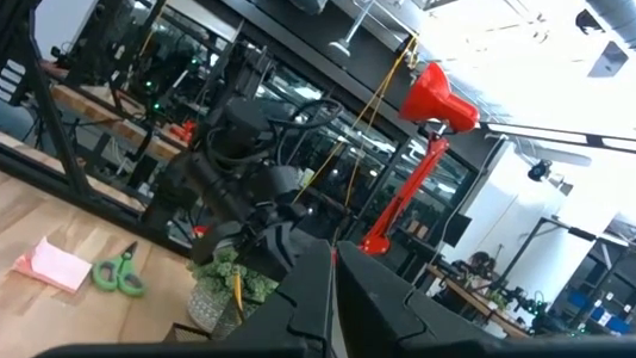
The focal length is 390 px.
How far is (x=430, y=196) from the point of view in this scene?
494.0 centimetres

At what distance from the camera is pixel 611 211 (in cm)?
432.8

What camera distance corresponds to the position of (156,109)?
192.7 cm

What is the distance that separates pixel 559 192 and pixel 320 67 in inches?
125.35

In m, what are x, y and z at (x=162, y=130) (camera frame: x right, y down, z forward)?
(-0.716, -0.222, 1.771)

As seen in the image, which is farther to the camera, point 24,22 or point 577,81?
point 577,81

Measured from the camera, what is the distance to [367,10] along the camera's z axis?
442.5 cm

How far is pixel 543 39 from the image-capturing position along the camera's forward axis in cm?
345.4

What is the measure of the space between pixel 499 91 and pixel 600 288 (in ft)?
7.698

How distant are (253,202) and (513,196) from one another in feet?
16.415

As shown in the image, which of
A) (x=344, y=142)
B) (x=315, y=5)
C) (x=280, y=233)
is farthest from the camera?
(x=344, y=142)

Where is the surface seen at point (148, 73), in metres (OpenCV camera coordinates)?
(-0.853, -0.529, 1.935)

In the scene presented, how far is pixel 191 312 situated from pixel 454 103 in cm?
60.6

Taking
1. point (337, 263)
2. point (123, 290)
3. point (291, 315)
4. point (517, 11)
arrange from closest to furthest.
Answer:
point (291, 315) < point (337, 263) < point (123, 290) < point (517, 11)

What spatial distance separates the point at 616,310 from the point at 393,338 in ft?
16.959

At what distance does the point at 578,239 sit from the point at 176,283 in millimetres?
4748

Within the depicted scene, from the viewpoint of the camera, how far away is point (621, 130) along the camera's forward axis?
3.828 metres

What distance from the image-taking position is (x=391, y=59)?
4676 millimetres

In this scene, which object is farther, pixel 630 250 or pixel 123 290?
pixel 630 250

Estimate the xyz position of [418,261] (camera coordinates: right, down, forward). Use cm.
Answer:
(110.0, 90.9, 428.6)

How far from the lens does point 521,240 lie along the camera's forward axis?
464.1 cm

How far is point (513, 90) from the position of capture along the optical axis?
4.331 m

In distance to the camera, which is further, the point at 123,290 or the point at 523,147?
the point at 523,147
